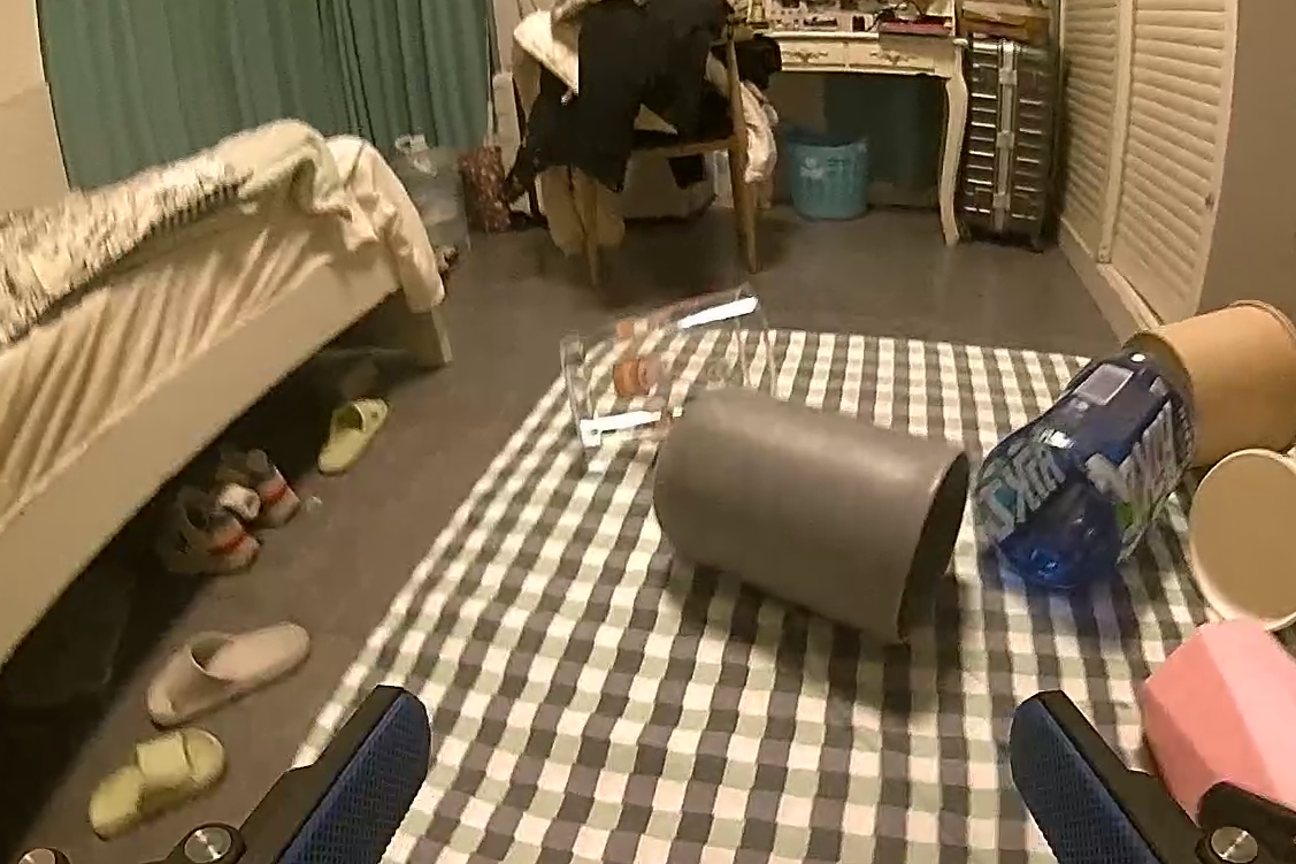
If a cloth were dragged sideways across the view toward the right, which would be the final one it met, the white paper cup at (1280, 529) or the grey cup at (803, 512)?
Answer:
The white paper cup.
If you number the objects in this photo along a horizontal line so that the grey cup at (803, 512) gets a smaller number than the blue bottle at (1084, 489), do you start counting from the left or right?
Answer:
Left.
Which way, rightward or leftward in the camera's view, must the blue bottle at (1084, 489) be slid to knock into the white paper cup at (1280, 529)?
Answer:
Rightward.
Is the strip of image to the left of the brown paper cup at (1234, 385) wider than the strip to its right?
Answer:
Yes.
